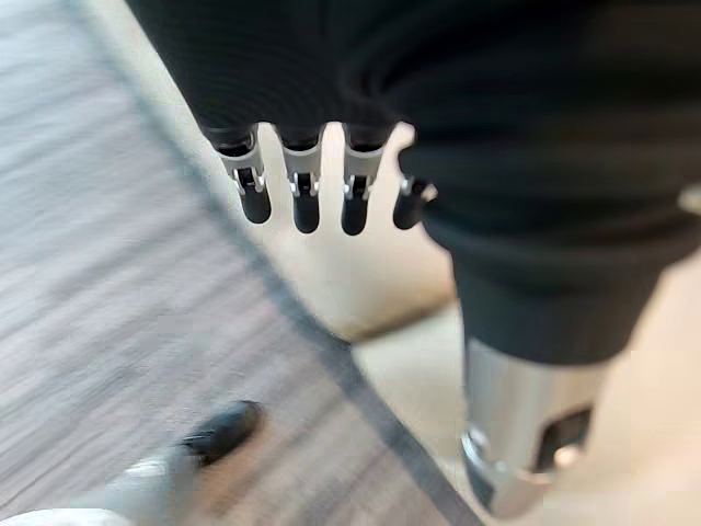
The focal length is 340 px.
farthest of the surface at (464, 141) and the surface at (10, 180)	The surface at (10, 180)
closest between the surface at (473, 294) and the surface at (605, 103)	The surface at (605, 103)
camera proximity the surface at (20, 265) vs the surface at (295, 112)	The surface at (295, 112)
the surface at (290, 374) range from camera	60.9cm
